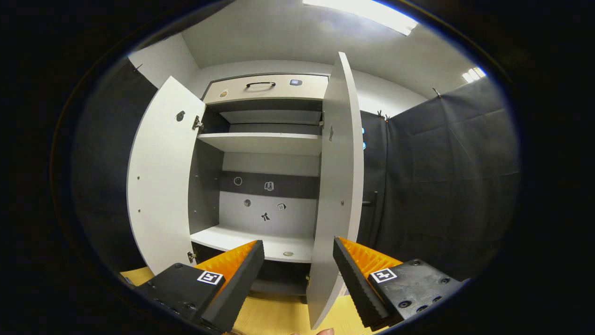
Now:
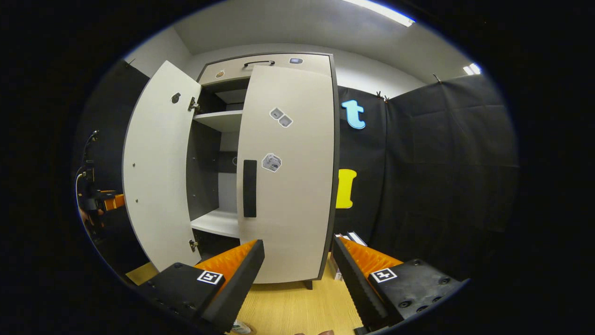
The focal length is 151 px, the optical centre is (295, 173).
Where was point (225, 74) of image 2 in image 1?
[228, 94]
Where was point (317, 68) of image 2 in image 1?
[315, 90]
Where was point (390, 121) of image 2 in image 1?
[391, 141]
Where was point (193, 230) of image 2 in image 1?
[192, 243]
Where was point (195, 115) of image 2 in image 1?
[199, 134]
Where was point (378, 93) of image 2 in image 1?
[379, 112]
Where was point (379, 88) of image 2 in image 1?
[379, 107]
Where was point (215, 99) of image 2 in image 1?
[219, 119]
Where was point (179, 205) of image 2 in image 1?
[180, 218]
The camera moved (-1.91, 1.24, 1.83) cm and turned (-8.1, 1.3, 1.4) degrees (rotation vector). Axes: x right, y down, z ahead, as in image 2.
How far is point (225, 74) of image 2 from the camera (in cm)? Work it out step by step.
In image 1: (228, 94)
Lens distortion: too large to triangulate
Estimated depth ≈ 39.6 cm
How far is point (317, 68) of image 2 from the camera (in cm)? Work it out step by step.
In image 1: (315, 90)
Lens distortion: too large to triangulate
Estimated depth ≈ 40.9 cm
